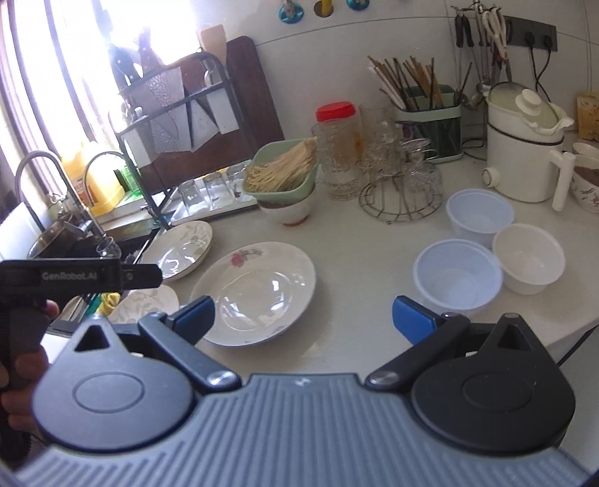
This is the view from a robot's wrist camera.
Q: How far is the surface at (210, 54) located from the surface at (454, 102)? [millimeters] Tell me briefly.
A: 541 millimetres
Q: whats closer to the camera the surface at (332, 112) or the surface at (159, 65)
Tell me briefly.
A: The surface at (159, 65) is the nearer one.
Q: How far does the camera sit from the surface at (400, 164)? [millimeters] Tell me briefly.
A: Somewhere near 529 millimetres.
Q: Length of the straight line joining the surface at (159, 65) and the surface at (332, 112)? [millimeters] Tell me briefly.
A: About 384 millimetres.
